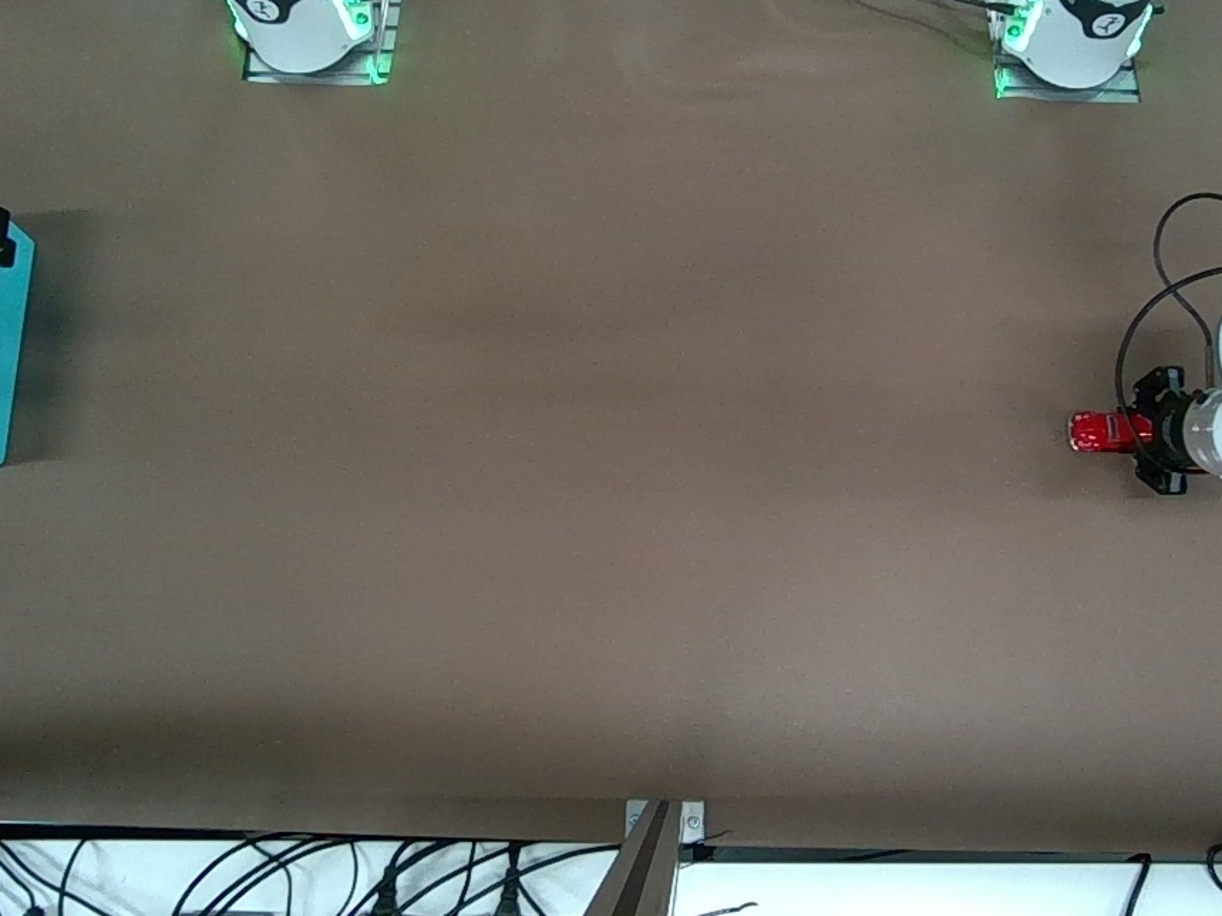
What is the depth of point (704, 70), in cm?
124.5
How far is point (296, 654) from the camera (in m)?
1.011
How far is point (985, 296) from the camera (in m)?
1.150
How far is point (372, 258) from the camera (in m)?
1.168
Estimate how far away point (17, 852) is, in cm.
96.3
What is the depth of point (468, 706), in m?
0.995
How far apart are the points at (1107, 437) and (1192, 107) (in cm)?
50.4
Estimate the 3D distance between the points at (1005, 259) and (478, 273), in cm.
66.0
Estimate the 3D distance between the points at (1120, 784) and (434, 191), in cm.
105.3
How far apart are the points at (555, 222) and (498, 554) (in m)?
0.426
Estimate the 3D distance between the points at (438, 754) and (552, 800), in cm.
12.9
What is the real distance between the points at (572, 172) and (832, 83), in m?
0.369
